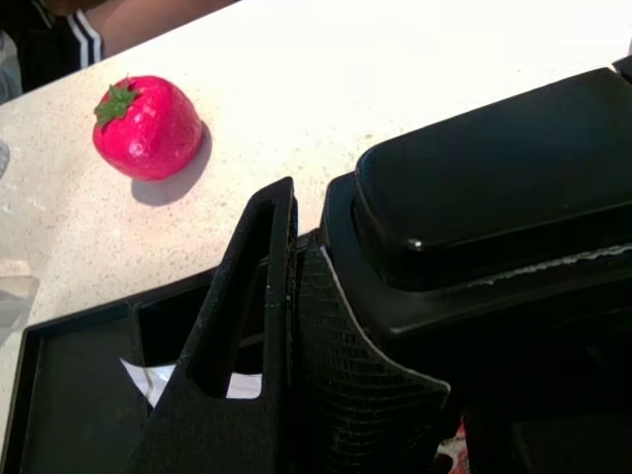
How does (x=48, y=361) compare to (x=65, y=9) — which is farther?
(x=65, y=9)

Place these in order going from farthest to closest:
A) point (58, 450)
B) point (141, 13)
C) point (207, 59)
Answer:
point (141, 13), point (207, 59), point (58, 450)

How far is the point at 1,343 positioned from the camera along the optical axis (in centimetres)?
50.8

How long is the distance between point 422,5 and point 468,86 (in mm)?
82

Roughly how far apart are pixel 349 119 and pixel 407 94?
41mm

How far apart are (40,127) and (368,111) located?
1.198 ft

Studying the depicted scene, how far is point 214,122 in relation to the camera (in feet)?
1.60

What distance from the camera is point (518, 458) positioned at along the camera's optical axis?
0.09 meters

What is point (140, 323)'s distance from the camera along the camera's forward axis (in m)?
0.31

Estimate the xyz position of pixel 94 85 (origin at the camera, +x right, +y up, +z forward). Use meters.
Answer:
(-0.210, 0.143, 0.595)

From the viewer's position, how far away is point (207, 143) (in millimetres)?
481

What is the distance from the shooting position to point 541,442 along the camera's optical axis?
0.09 metres

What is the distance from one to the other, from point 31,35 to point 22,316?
2.500ft

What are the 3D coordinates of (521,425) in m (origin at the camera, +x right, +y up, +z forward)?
(0.029, -0.027, 0.090)

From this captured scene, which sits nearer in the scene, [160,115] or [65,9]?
[160,115]

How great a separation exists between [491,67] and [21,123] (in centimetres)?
47.8

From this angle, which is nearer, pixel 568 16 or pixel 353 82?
pixel 568 16

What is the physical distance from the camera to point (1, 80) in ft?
3.29

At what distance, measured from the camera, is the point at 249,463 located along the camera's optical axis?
80 millimetres

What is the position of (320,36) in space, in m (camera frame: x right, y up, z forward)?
(0.003, 0.147, 0.463)

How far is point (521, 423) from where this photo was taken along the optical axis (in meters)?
0.09

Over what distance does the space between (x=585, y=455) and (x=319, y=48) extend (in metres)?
0.41

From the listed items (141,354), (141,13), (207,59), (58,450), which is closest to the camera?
(141,354)
